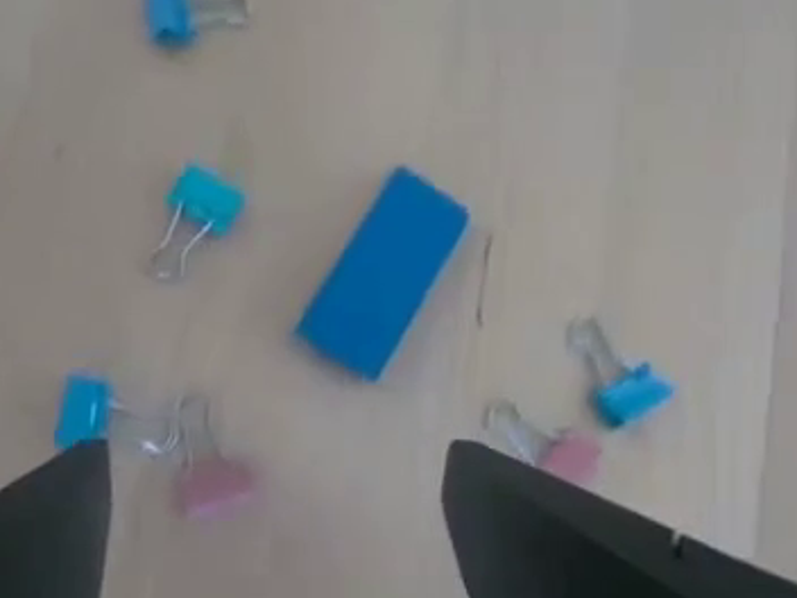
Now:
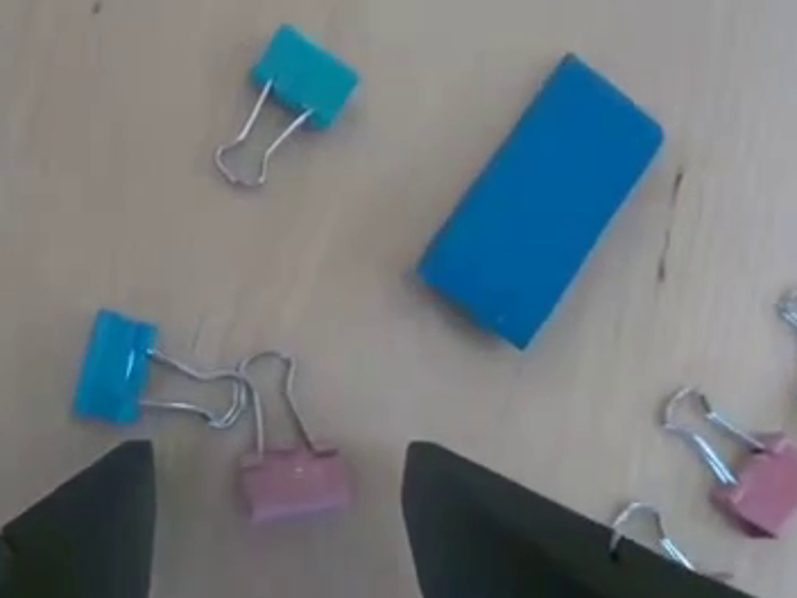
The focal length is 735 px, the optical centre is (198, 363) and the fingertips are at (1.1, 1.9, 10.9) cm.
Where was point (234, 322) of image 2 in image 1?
[167, 377]
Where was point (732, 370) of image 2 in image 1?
[534, 385]
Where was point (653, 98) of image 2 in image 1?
[466, 191]
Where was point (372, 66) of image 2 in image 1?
[258, 185]
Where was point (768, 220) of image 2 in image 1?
[555, 274]
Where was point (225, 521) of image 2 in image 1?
[168, 522]
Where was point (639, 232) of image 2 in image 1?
[463, 289]
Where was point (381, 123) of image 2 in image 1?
[266, 226]
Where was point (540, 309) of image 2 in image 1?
[384, 352]
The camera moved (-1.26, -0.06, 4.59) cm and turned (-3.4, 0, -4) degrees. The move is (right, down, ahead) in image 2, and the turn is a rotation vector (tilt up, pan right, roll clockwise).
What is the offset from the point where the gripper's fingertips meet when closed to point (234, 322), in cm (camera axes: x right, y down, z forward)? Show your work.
Match in image 1: (167, 377)
Lens distortion: small
With the camera's turn undone = (167, 377) rotated by (3.4, 0, 4) degrees = (168, 331)
Shift in x = 168 - 234 = -66 px
Pixels from centre = 168 - 198 = -30 px
Depth = (focal length * move right - pixels from centre * move ahead) / shift = (735 * (-1.26) - (-30) * 4.59) / (-66) = (-926.1 - (-137.7)) / (-66) = -788.4 / (-66) = 11.9 cm
Right of the camera = (x - centre x) * depth / focal length = (234 - 198) * 11.9 / 735 = 0.6 cm
Down from the camera = (y - centre y) * depth / focal length = (322 - 363) * 11.9 / 735 = -0.7 cm
From the fingertips = (right, down, depth) - fingertips = (0.6, -0.7, 11.9) - (1.1, 1.9, 10.9) = (-0.5, -2.6, 1.0) cm
Between the fingers? no
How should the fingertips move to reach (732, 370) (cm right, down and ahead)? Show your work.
Match in image 1: (534, 385)
Lens distortion: small
With the camera's turn undone = (534, 385) rotated by (3.4, 0, 4) degrees = (533, 365)
Shift in x = 533 - 732 = -199 px
Pixels from centre = 533 - 198 = 335 px
Depth = (focal length * move right - pixels from centre * move ahead) / shift = (735 * (-1.26) - 335 * 4.59) / (-199) = (-926.1 - 1537.65) / (-199) = -2463.75 / (-199) = 12.4 cm
Right of the camera = (x - centre x) * depth / focal length = (732 - 198) * 12.4 / 735 = 9.0 cm
Down from the camera = (y - centre y) * depth / focal length = (370 - 363) * 12.4 / 735 = 0.1 cm
From the fingertips = (right, down, depth) - fingertips = (9.0, 0.1, 12.4) - (1.1, 1.9, 10.9) = (7.9, -1.8, 1.5) cm
Between the fingers? no
